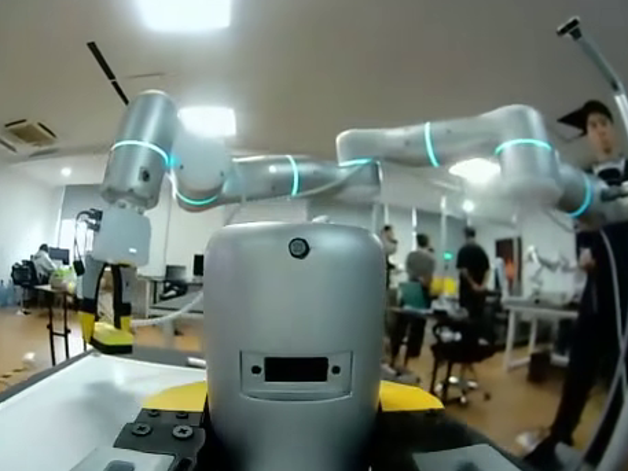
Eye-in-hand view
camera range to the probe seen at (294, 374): 0.07 m
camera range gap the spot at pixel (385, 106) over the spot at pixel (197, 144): 2.26 m
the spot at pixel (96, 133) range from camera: 2.85 m
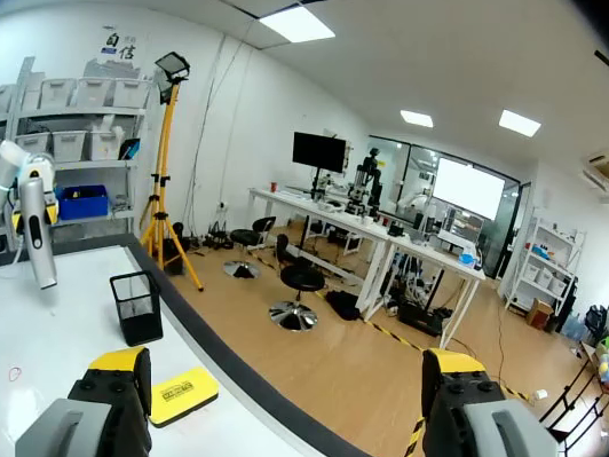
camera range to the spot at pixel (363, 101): 4.09 m
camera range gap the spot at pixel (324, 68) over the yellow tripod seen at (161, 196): 1.45 m
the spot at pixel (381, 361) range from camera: 1.43 m
